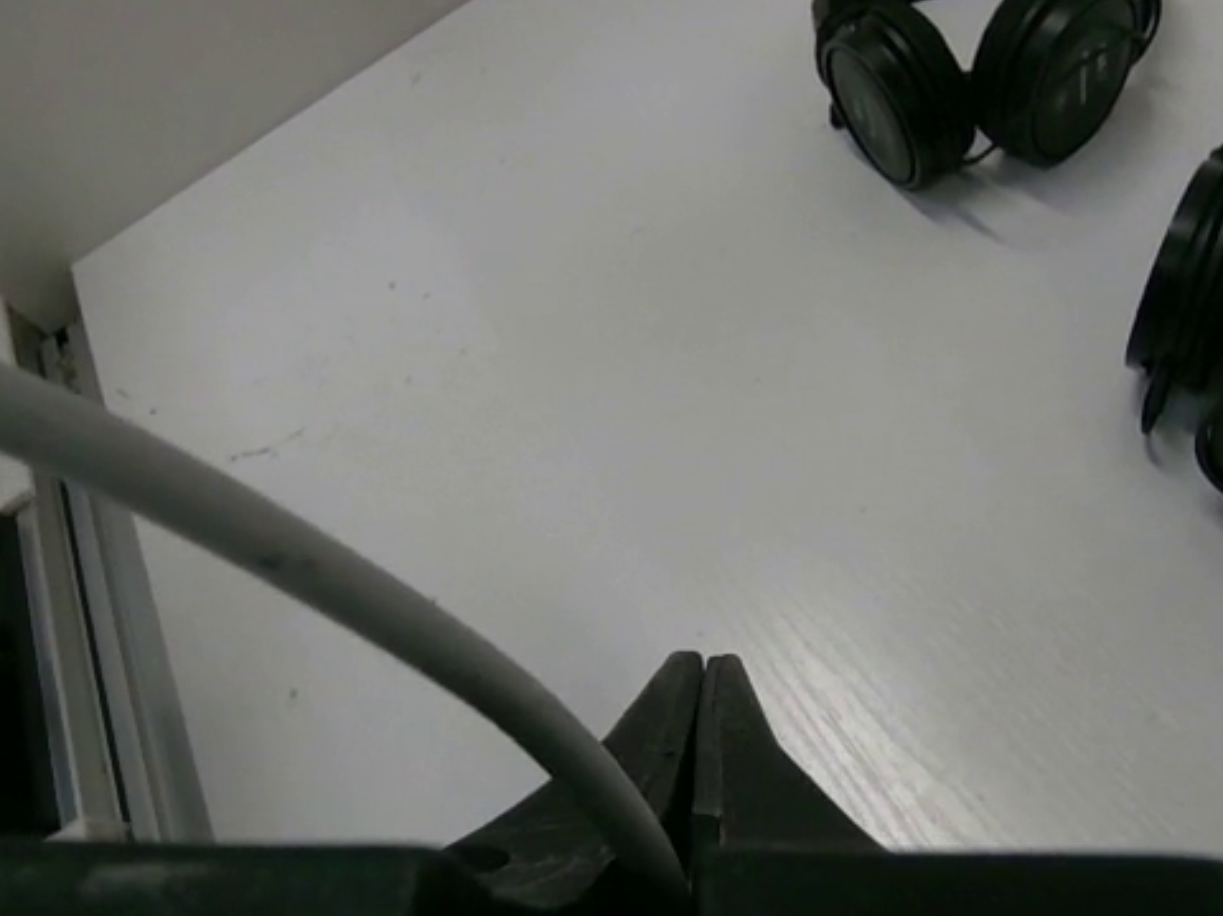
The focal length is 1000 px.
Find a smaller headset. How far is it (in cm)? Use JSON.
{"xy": [1061, 47], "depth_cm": 35.8}
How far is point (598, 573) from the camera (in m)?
0.367
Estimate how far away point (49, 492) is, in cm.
50.0
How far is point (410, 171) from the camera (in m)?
0.546
